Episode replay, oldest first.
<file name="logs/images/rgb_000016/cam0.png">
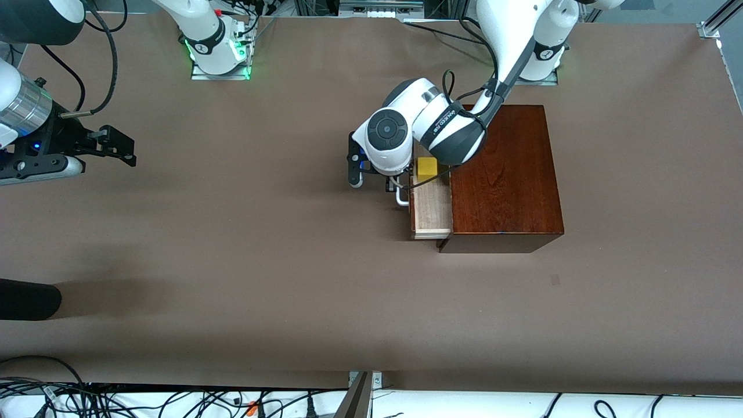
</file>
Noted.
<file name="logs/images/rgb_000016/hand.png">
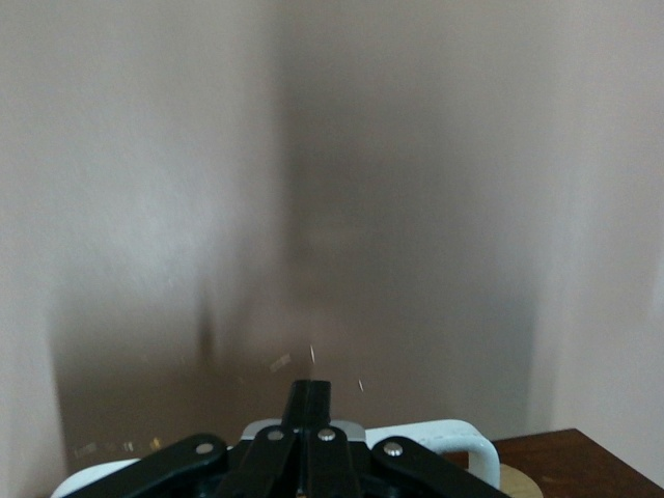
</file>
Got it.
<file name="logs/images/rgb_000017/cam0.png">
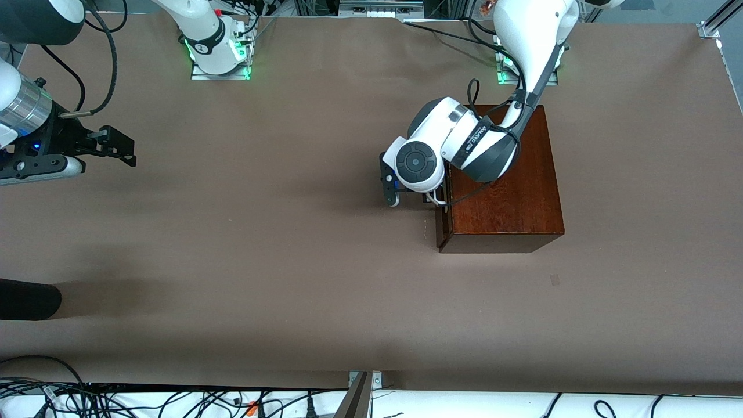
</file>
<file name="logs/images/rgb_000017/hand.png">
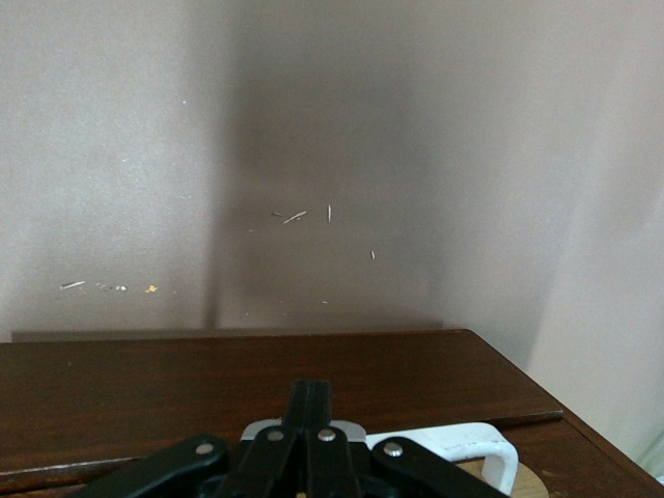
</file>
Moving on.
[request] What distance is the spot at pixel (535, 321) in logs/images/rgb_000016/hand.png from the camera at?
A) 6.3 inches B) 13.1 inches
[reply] B
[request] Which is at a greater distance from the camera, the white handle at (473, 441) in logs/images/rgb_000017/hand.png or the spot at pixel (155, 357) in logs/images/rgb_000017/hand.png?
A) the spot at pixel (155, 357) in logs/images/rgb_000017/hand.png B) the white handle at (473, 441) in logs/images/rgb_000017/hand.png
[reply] A
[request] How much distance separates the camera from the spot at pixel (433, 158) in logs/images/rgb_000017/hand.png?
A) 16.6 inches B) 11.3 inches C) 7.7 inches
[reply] B
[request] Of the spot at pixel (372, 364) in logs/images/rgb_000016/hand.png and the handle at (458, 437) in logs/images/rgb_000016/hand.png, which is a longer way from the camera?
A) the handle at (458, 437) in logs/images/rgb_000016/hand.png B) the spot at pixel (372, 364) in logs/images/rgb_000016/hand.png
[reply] B
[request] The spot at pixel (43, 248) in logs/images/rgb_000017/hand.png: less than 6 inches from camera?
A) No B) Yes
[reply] A
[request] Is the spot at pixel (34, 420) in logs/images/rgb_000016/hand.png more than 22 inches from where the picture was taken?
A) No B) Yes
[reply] A
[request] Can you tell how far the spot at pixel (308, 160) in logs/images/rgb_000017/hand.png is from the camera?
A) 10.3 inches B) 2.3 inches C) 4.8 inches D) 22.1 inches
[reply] A
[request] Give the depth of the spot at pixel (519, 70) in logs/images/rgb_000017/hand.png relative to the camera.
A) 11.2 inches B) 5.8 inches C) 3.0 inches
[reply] A
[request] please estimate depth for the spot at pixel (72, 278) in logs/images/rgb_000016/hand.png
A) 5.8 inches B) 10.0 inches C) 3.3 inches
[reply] B
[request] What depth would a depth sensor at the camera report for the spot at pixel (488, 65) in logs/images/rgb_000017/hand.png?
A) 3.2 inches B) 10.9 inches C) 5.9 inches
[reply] B
